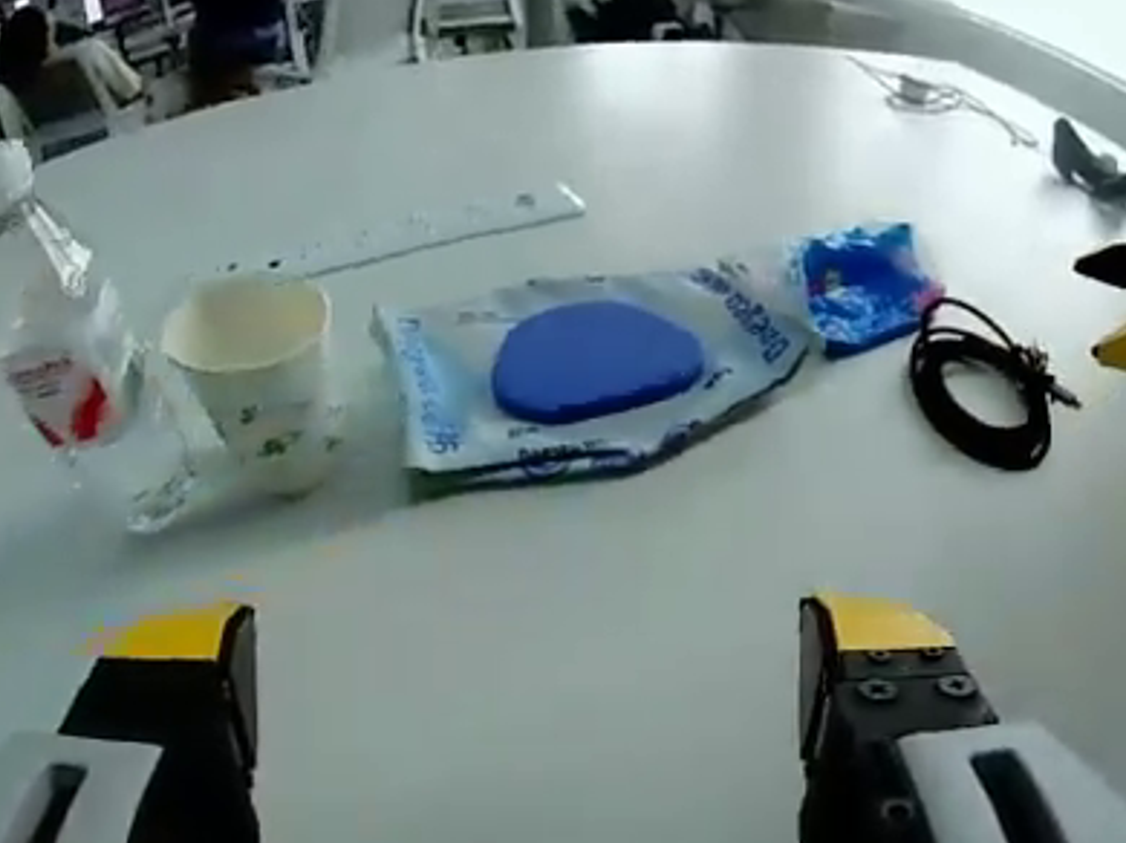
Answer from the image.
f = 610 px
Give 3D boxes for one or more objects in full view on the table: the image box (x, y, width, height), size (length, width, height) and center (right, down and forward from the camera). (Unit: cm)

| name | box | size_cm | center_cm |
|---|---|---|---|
| wet wipes pack | [372, 257, 442, 234] | [21.4, 12.7, 2.3] | [2.1, -3.2, 31.0] |

